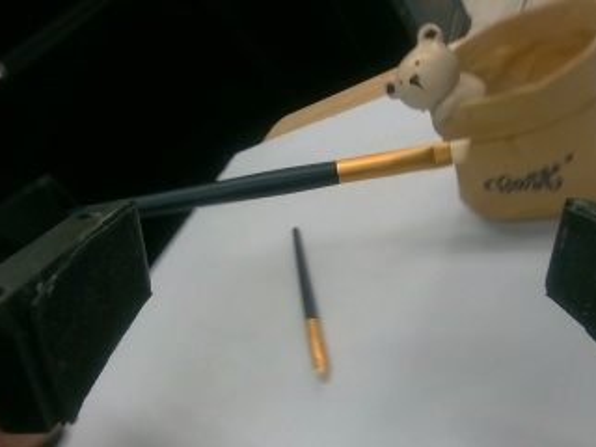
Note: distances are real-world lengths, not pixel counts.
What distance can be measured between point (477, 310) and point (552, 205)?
5.9cm

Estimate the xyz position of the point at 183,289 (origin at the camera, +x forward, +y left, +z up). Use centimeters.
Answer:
(41.0, 11.4, -6.6)

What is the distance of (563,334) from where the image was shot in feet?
0.51

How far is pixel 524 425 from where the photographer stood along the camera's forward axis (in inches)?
5.67

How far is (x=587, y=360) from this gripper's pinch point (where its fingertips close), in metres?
0.11

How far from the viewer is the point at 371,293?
24.0cm

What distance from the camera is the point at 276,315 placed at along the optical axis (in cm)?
28.5

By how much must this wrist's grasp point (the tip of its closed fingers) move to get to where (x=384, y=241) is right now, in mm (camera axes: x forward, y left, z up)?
(152, -43, -5)

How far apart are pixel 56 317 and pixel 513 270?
0.613ft

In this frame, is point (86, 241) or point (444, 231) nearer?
point (86, 241)

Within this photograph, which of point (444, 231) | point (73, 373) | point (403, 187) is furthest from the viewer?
point (403, 187)

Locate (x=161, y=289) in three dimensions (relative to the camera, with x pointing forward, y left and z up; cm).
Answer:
(44.5, 14.7, -7.1)

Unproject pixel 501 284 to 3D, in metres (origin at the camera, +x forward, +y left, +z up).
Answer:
(0.187, -0.097, -0.029)

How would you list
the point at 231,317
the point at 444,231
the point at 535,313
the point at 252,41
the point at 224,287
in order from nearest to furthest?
1. the point at 535,313
2. the point at 444,231
3. the point at 231,317
4. the point at 224,287
5. the point at 252,41

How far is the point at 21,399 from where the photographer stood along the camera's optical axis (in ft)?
0.20

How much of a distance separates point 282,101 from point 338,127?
1067mm

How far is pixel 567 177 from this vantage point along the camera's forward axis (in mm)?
166

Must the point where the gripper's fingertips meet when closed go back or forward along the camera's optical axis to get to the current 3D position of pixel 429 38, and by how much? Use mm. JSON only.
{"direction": "forward", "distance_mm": 52}

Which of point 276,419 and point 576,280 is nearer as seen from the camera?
point 576,280

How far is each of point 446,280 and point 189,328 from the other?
0.758 feet

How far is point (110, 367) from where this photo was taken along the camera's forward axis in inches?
15.66

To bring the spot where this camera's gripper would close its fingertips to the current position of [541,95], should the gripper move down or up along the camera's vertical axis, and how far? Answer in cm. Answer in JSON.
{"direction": "up", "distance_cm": 5.4}

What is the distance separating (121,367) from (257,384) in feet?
0.64

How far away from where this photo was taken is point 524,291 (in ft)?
0.58

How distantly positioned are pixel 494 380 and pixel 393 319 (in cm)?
6.3

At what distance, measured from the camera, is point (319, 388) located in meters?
0.22

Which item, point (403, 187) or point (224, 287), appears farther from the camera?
point (224, 287)
